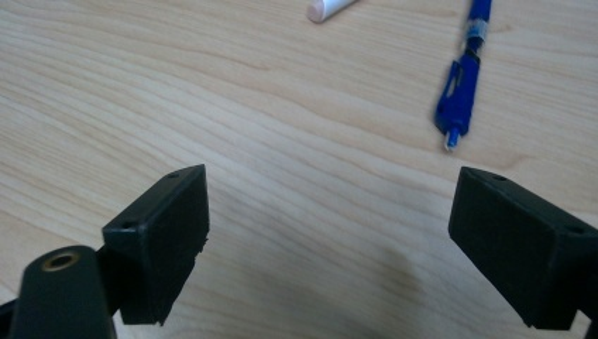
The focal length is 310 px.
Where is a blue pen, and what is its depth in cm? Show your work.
Pixel: (463, 85)
Endpoints: (449, 71), (478, 77)
Span in pixels = sqrt((478 - 449)^2 + (77 - 71)^2) = 30 px
Actual span ≈ 1.4 cm
Distance from the camera = focal length * actual span / span in pixels = 310 * 1.4 / 30 = 14.5 cm
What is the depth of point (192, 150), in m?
0.14
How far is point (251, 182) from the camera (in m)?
0.13
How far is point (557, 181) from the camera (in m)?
0.14
